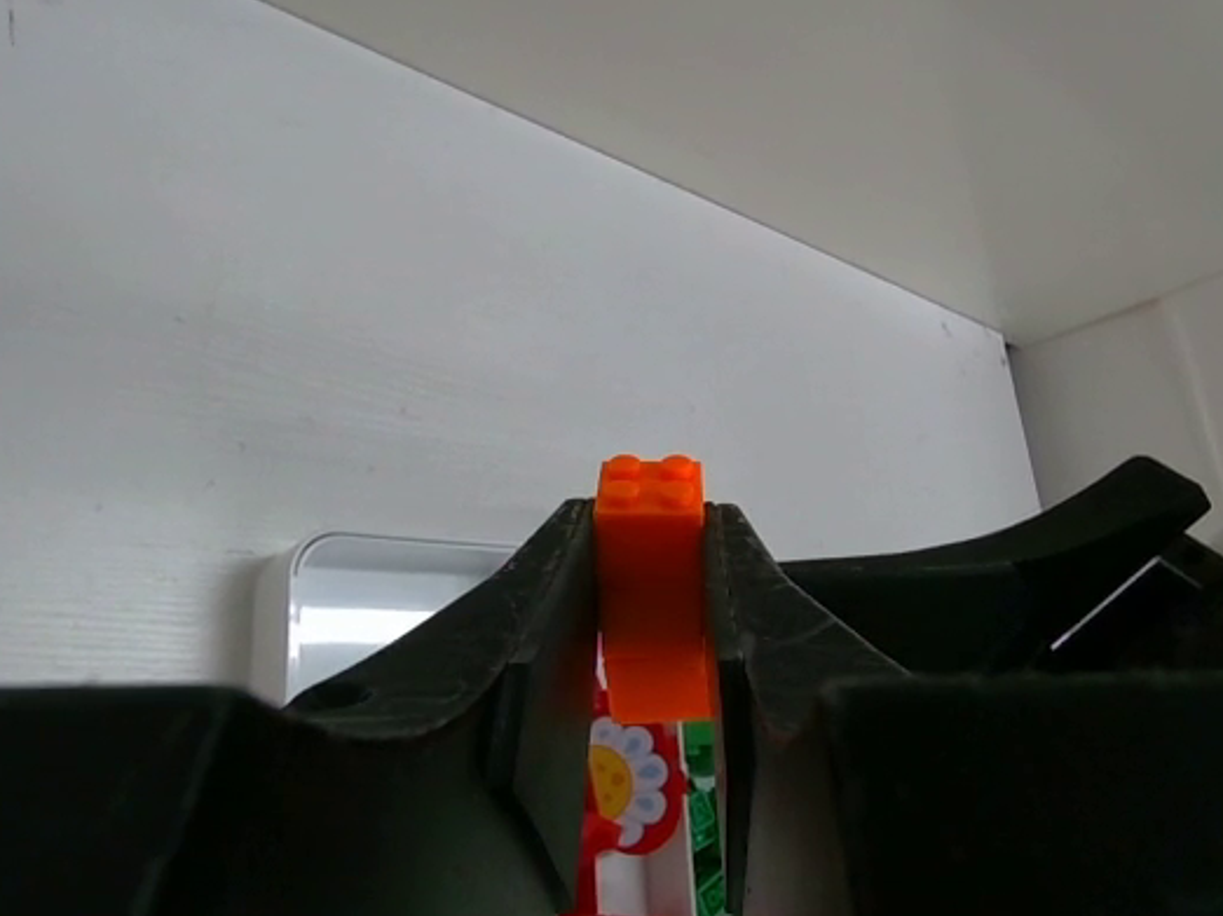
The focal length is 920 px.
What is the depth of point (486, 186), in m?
0.506
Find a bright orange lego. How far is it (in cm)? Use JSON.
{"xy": [647, 507], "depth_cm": 13.2}
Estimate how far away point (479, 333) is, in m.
0.472
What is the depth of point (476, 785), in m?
0.073
